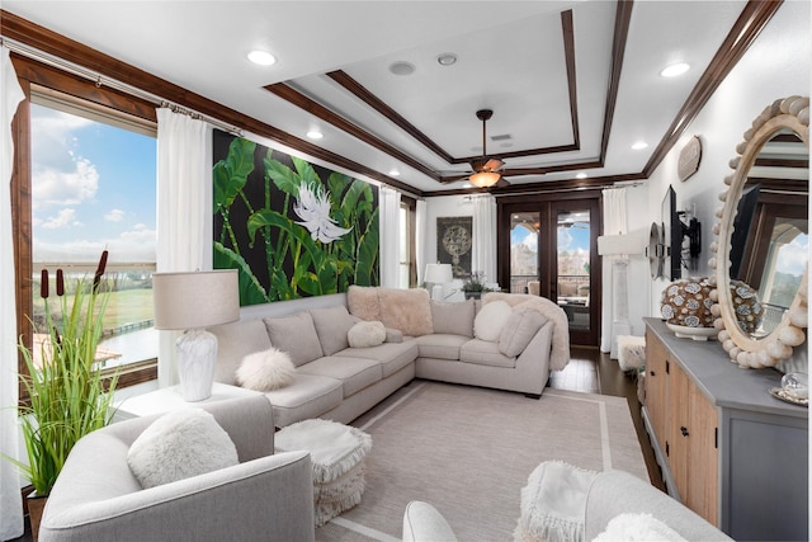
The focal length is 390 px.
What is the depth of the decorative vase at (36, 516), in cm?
156.2
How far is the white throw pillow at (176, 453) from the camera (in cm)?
125.9
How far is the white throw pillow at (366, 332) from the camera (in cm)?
392.0
